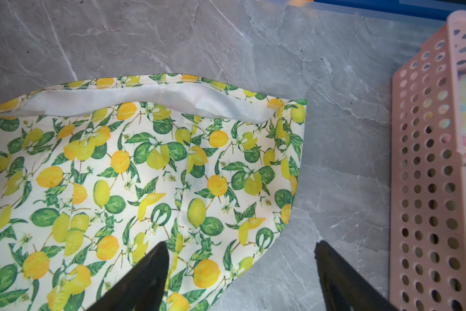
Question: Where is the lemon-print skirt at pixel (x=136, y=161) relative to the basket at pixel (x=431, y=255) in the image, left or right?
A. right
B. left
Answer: B

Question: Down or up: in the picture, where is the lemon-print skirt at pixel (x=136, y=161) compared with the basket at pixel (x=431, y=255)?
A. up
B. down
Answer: A

